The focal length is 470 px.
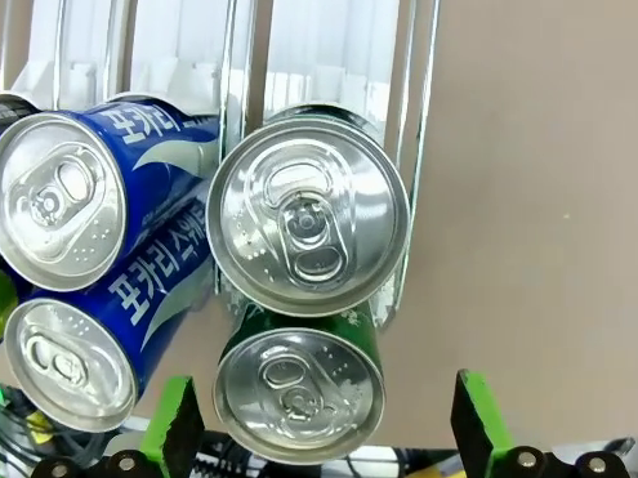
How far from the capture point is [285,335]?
124 mm

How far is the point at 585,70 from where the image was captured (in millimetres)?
230

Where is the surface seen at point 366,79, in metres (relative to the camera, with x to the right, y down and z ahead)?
(0.024, -0.082, 0.231)

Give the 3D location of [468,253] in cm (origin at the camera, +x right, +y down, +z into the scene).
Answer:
(8.8, 0.8, 26.6)

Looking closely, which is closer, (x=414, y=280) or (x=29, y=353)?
(x=29, y=353)

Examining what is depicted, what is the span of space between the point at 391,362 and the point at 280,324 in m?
0.183

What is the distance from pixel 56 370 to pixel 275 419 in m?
0.073

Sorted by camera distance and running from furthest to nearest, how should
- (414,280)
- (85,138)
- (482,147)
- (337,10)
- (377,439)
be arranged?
(377,439), (414,280), (482,147), (337,10), (85,138)

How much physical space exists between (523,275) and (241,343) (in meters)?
0.207

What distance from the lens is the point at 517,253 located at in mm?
266

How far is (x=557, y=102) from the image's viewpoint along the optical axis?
236 mm

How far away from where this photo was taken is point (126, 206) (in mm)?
116

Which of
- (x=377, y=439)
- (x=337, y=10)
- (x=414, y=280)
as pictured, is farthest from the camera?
(x=377, y=439)

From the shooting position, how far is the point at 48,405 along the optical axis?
0.138 m

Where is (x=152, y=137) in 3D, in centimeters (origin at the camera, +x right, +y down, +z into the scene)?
(-5.4, -3.3, 14.3)

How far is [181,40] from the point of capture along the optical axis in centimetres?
22.6

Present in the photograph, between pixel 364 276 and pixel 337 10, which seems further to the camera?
pixel 337 10

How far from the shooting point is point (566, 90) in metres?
0.234

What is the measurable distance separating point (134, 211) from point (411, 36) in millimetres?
175

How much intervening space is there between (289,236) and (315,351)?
34 millimetres

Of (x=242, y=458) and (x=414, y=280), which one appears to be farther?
(x=242, y=458)

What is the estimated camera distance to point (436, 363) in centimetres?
29.0

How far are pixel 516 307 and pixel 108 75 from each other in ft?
0.920
